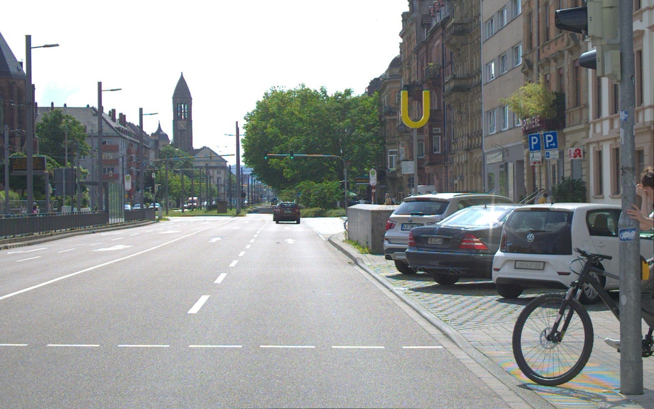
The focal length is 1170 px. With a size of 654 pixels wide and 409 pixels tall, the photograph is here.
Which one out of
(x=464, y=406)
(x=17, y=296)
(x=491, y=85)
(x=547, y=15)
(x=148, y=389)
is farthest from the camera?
(x=491, y=85)

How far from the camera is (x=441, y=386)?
369 inches

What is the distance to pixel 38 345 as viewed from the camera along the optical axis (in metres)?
11.8

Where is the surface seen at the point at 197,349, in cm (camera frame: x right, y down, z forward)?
(-127, 148, 1164)

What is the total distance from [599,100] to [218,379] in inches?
1735

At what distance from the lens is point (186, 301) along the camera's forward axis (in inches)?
675

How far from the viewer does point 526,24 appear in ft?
220

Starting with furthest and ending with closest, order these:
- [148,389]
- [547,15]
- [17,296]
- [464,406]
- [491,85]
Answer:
[491,85], [547,15], [17,296], [148,389], [464,406]

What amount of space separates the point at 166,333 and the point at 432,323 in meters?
3.38

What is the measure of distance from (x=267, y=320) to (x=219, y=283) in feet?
22.5

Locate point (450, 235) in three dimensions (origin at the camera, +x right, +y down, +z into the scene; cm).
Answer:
(208, 58, 1935)

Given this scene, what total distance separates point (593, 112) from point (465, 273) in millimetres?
34687

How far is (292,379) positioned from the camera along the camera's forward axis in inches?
376

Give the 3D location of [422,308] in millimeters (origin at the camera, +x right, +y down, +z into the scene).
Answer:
(1377, 1510, 16385)

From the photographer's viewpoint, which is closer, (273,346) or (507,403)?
(507,403)

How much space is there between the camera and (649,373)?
28.5 ft

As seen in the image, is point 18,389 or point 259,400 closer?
point 259,400

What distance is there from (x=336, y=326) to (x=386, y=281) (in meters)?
7.87

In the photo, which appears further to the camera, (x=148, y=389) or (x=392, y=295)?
(x=392, y=295)

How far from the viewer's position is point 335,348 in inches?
469

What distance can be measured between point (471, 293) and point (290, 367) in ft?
29.5

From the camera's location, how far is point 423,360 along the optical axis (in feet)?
36.0

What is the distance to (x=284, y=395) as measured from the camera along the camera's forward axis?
29.1ft
